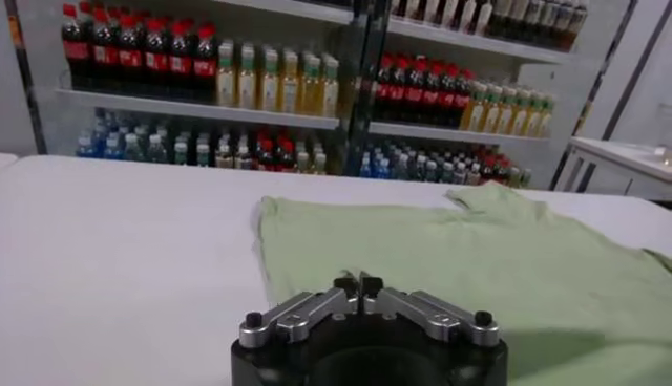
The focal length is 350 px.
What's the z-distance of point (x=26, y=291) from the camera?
28.0 cm
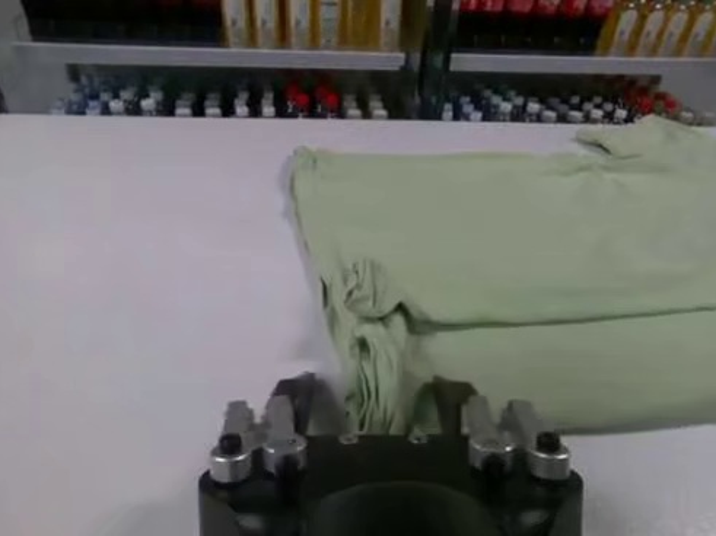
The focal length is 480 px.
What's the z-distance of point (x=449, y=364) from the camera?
26.7 cm
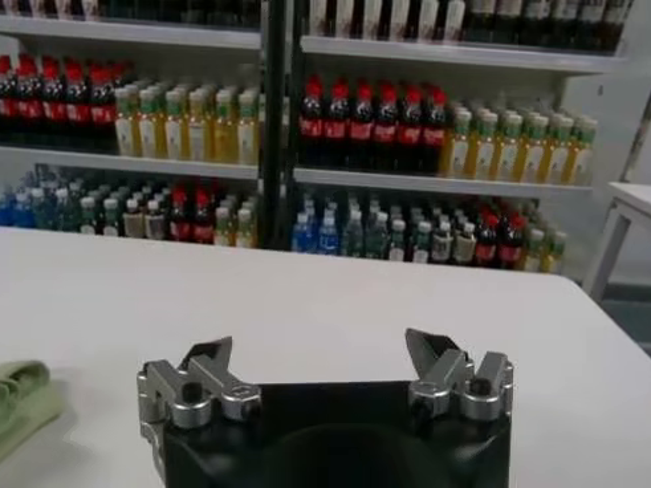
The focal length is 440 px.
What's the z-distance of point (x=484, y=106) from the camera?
136.6 cm
